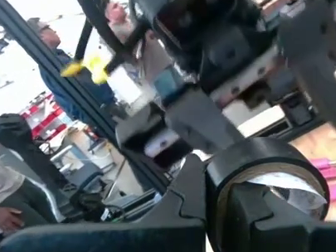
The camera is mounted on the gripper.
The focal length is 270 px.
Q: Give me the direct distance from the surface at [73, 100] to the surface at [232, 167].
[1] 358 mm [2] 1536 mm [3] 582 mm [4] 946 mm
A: 3
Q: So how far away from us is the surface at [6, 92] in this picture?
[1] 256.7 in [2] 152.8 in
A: 2
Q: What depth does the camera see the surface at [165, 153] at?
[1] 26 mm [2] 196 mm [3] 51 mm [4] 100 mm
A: 2
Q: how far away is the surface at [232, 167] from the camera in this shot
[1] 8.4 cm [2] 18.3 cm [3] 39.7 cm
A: 1
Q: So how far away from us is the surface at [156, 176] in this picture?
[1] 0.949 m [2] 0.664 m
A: 2
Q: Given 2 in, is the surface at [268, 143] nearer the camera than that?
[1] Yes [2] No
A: 2
